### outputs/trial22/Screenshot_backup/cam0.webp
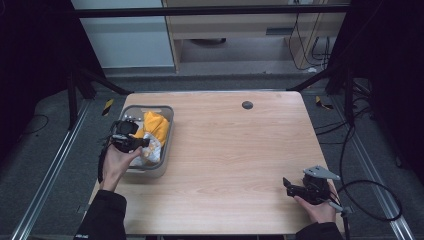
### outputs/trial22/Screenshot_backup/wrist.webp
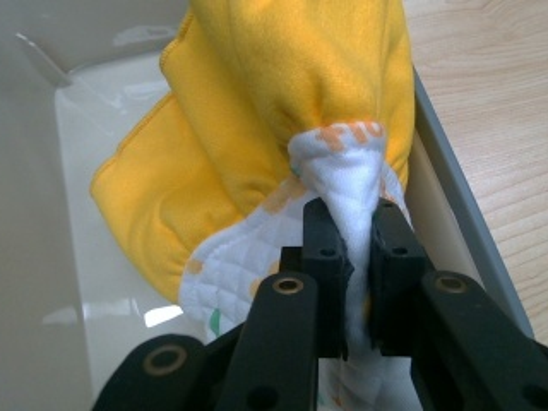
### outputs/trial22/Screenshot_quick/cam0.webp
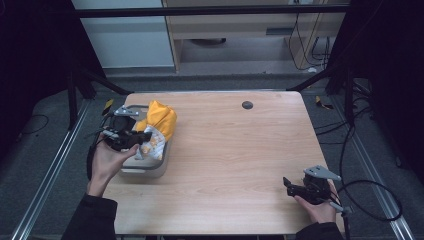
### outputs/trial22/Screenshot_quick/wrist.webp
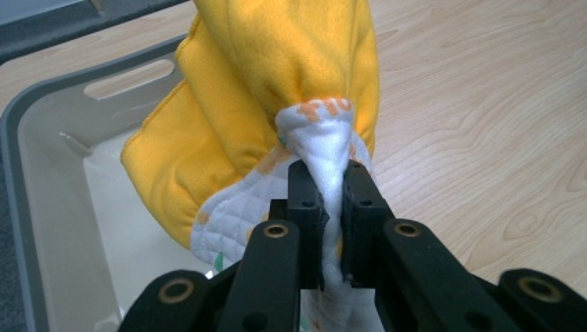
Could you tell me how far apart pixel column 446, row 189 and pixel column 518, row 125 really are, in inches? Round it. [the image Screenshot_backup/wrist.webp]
6
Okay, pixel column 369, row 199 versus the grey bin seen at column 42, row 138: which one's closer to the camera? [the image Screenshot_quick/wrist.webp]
pixel column 369, row 199
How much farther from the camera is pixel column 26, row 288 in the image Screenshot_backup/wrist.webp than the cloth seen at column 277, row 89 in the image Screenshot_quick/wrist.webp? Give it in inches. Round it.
3
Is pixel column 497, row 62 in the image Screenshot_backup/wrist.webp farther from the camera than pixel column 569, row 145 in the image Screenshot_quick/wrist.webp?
No
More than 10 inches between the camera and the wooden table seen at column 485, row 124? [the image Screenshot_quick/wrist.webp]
Yes
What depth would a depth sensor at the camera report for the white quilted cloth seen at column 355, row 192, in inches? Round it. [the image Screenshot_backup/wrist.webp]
4
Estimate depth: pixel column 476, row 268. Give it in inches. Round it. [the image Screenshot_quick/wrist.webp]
11
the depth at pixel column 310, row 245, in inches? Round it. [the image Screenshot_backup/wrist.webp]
3
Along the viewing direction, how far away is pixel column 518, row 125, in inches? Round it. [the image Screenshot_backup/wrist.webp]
9
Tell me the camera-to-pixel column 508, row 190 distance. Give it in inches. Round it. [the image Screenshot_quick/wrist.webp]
12
